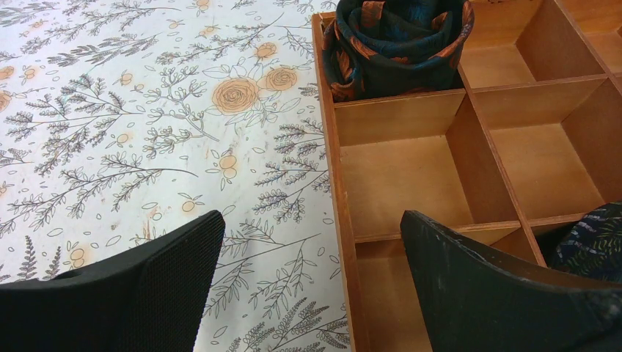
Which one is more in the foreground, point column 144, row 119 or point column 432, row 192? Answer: point column 432, row 192
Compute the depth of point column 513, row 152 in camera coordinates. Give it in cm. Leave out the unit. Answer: 21.5
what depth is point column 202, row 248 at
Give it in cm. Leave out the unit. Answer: 12.3
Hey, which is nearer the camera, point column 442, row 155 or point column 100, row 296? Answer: point column 100, row 296
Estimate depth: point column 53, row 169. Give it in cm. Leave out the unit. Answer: 24.4
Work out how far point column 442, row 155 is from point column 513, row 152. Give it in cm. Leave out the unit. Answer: 4.8
